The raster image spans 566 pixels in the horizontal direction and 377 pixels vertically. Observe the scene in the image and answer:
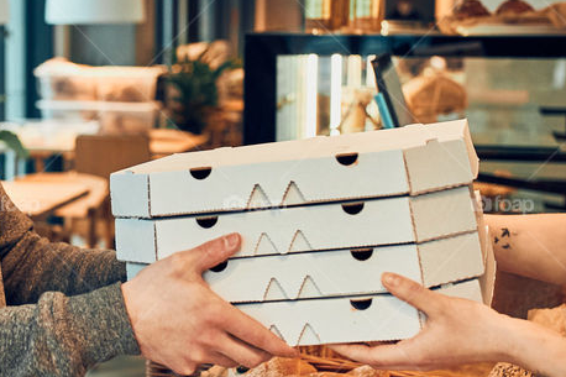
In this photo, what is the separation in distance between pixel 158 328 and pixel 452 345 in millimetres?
332

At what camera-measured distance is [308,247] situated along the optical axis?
1176 mm

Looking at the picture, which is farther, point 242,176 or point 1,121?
point 1,121

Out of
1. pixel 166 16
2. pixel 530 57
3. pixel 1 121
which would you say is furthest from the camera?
pixel 166 16

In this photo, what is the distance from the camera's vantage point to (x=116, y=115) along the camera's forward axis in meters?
7.88

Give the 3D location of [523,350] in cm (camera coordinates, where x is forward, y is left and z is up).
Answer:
(121, -27, -19)

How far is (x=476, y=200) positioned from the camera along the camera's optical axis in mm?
1319

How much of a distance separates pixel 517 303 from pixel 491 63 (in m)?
0.73

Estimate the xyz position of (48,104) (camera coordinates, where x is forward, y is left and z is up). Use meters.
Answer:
(7.95, 1.78, 0.64)

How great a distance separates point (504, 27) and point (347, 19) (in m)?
0.40

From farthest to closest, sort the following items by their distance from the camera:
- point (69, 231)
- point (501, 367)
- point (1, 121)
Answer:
point (1, 121) > point (69, 231) > point (501, 367)

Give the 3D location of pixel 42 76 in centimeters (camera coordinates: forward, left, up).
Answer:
(803, 184, 86)

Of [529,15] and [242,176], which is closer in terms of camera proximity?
[242,176]

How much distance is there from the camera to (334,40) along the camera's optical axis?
7.85 feet

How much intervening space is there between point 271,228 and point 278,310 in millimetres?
97

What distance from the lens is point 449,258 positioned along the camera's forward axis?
1.21 metres

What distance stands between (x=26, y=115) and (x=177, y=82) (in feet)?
5.42

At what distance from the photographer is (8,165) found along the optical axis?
28.0 feet

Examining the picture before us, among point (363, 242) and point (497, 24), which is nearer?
point (363, 242)

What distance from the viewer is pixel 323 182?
1.16 meters

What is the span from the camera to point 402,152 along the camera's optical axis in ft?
3.77

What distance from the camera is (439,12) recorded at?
12392mm

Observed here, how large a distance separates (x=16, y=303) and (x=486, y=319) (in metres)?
0.77
